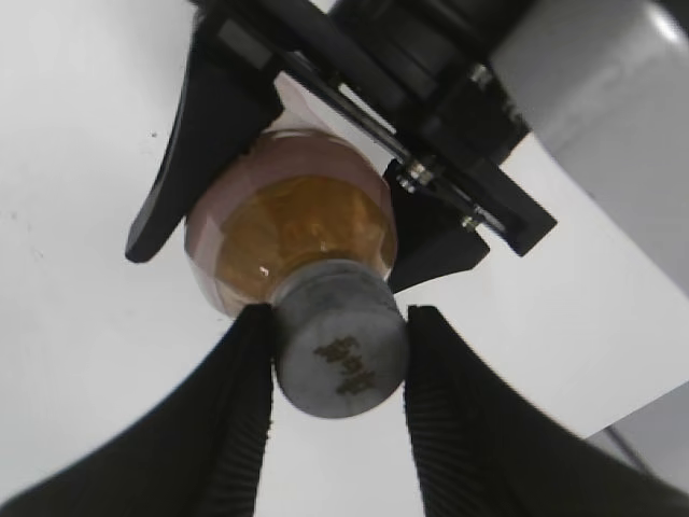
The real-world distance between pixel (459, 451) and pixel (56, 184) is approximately 275 mm.
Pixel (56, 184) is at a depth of 285 mm.
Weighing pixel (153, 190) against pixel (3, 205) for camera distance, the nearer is pixel (153, 190).
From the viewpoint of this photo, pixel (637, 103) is 71 mm away.
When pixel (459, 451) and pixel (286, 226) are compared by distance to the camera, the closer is pixel (459, 451).
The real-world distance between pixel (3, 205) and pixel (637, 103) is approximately 305 mm.
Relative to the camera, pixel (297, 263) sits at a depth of 125 mm.
